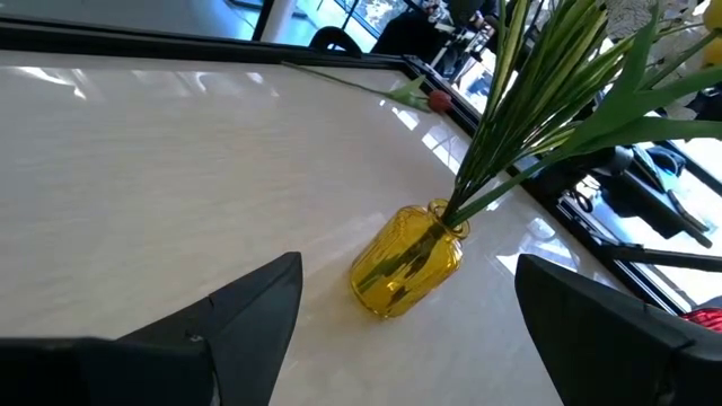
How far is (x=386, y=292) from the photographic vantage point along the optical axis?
0.953ft

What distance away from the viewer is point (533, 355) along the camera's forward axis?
0.38 meters

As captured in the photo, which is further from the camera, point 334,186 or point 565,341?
point 334,186

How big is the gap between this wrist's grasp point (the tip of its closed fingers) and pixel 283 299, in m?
0.04

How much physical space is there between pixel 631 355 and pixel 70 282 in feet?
0.84

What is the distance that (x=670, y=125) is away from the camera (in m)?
0.23

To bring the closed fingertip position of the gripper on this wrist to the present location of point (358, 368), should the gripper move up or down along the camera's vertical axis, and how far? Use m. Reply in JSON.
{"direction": "down", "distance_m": 0.097}

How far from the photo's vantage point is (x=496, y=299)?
409mm

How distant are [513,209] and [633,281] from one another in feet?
0.80

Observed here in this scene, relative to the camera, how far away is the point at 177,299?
0.23 metres

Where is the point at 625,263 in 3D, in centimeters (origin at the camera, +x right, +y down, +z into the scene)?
(45.8, 9.7, 63.3)

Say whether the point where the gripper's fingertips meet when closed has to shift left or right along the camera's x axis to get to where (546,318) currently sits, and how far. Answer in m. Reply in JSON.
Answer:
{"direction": "right", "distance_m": 0.034}

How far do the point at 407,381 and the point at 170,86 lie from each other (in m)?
0.35

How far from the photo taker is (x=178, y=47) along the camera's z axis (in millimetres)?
392

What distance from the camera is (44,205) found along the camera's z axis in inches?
8.86

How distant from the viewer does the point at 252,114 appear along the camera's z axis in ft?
1.32

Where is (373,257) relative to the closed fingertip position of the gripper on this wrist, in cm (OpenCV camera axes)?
(-0.2, 2.1, 18.3)

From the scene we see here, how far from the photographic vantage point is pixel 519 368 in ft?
1.16

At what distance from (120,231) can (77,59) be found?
0.630 ft

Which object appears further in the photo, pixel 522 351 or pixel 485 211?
pixel 485 211

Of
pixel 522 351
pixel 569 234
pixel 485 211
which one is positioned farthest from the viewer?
pixel 569 234

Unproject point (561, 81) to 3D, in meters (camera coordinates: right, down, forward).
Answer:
(0.113, -0.072, 0.207)

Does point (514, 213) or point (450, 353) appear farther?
point (514, 213)

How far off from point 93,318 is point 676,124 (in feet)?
1.21

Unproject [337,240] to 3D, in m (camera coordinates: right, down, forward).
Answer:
(-0.024, 0.031, 0.341)

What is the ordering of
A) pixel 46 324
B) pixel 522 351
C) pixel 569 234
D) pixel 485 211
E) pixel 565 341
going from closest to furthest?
pixel 565 341, pixel 46 324, pixel 522 351, pixel 485 211, pixel 569 234

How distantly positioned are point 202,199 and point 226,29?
2.63 metres
